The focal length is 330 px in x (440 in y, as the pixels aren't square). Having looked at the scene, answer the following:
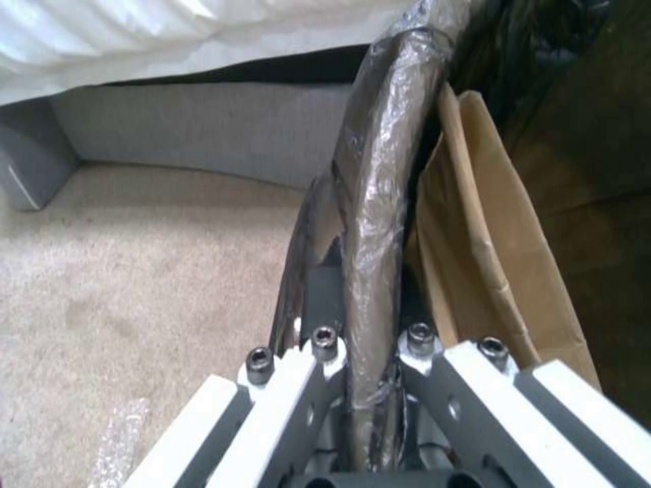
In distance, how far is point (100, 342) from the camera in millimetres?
435

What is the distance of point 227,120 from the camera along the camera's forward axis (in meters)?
0.59

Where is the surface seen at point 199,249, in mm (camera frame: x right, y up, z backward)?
(-199, -5, -531)

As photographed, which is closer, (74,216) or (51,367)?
(51,367)

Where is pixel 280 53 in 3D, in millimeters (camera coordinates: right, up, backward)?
(-61, 201, -463)

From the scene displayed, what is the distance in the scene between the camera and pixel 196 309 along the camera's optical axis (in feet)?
1.51

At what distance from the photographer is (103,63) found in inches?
18.73

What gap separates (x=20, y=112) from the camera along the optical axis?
21.36 inches

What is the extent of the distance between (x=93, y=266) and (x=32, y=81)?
0.22 metres

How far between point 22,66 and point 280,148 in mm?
375

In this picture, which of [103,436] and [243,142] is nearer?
[103,436]

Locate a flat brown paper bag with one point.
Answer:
[489, 258]

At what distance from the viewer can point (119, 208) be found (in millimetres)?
599

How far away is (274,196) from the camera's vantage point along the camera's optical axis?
1.981 ft

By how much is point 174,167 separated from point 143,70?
19.5 centimetres

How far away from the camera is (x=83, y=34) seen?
0.43 meters

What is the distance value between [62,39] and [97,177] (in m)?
0.27
